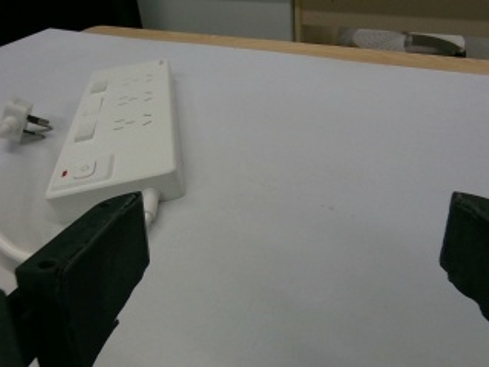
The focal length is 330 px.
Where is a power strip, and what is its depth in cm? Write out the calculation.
Pixel: (119, 159)
Edge pixels: (61, 149), (176, 130)
Span in the image = √((176 − 61)² + (149 − 130)²) = 117 px
Actual span ≈ 8.8 cm
Distance from the camera = focal length × actual span / span in the image = 330 × 8.8 / 117 = 24.8 cm
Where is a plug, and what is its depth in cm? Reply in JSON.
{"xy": [17, 116], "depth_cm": 29.1}
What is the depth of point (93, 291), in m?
0.068
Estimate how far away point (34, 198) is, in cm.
24.9
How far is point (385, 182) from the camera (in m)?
0.229
